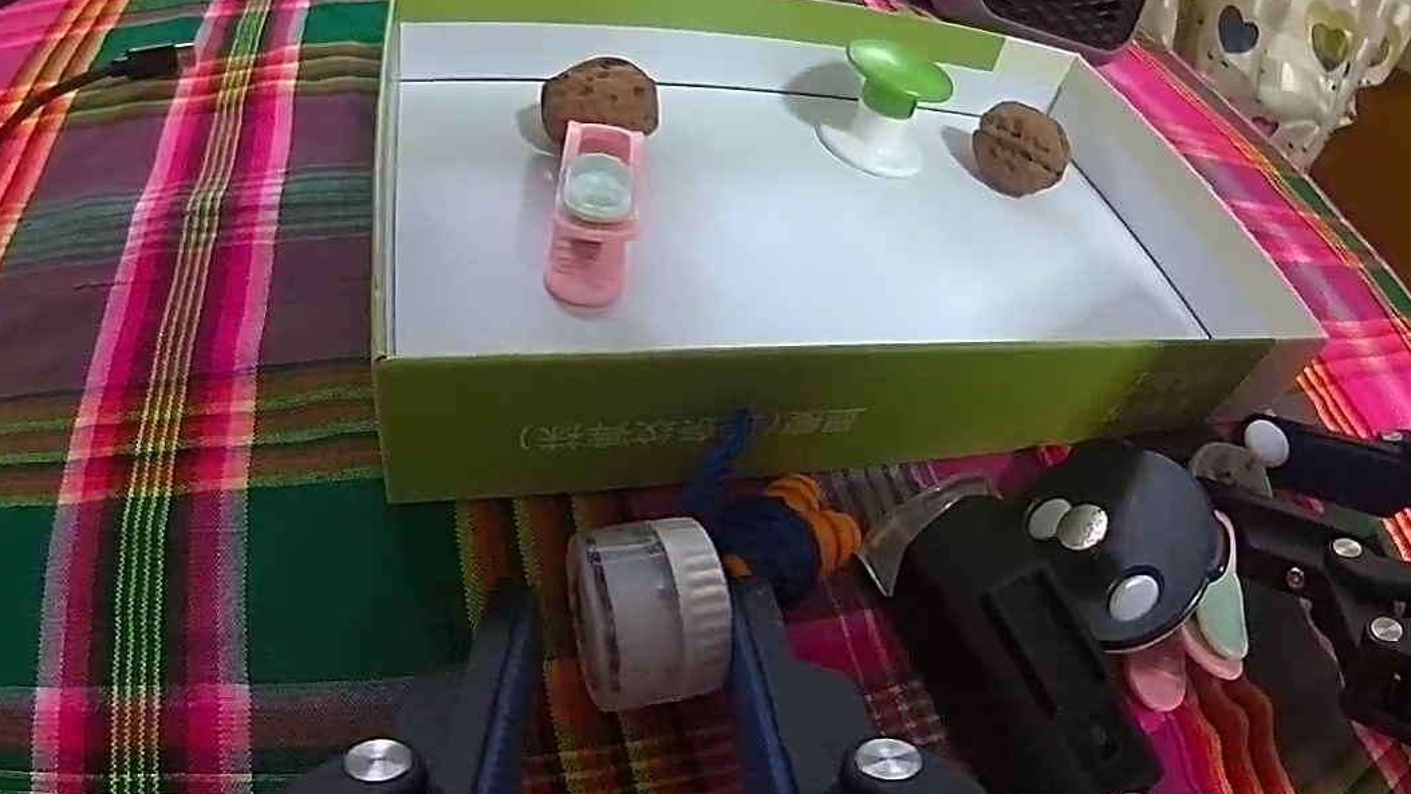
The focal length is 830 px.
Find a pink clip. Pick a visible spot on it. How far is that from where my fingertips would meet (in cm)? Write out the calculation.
Where the fingertips would meet: at (627, 607), depth ≈ 13.1 cm
Pink clip: at (602, 161), depth ≈ 17.1 cm
Ahead = object depth - fingertip depth = 17.1 - 13.1 = 4.0 cm
Right of the fingertips ≈ -0.5 cm
Down from the fingertips ≈ -8.4 cm
Straight-line distance = √(ahead² + right² + down²) = √(4.0² + (-0.5)² + (-8.4)²) = 9.3 cm
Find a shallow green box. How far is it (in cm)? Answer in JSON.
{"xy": [930, 313], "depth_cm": 19.5}
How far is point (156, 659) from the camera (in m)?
0.112
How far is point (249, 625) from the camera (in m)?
0.120
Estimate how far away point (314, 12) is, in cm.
24.9
